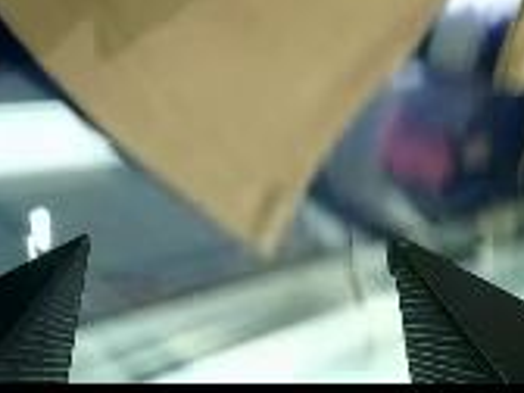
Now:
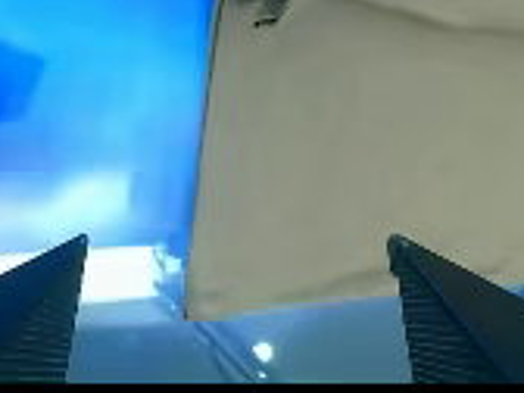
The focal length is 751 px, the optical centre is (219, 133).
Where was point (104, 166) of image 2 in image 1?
out of view
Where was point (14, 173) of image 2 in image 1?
out of view
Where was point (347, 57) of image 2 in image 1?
out of view
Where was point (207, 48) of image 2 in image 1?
out of view
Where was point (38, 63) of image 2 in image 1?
out of view
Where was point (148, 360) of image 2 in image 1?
out of view
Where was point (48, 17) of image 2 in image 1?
out of view
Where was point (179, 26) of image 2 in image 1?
out of view
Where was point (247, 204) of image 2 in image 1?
out of view
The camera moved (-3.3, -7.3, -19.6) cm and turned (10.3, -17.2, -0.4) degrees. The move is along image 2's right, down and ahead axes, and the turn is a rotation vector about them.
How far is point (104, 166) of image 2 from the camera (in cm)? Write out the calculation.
Match in image 1: out of view, so can't triangulate
Depth: about 32.7 cm
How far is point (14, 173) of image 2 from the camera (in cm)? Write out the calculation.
Match in image 1: out of view, so can't triangulate
Depth: about 31.2 cm
